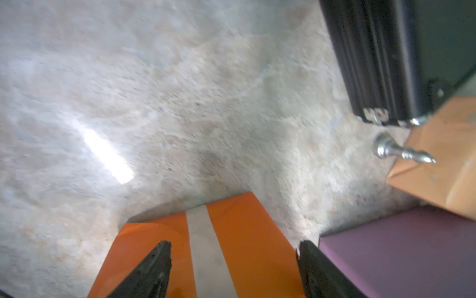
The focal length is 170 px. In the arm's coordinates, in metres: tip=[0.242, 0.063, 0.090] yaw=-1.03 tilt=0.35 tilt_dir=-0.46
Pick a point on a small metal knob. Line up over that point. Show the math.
Small metal knob: at (386, 149)
Where the gripper would land: (211, 182)
Offset right in the image ≈ 0.224 m
Offset up in the image ≈ 0.017 m
Image right, in the arm's axes = (cos(yaw), sin(yaw)) = (cos(-1.03), sin(-1.03)) = (0.515, -0.857)
Image up, in the arm's axes = (-sin(yaw), cos(yaw)) = (0.857, 0.515)
Move = offset right × image right + offset up × image up = 0.224 × (0.515, -0.857) + 0.017 × (0.857, 0.515) = (0.130, -0.183) m
Goal = tip + move = (0.242, 0.063) + (0.130, -0.183) = (0.372, -0.120) m
Distance to move = √(0.130² + (-0.183)²) = 0.224 m
Lined up to begin with (within 0.02 m)? 0.224 ≥ 0.02, so no
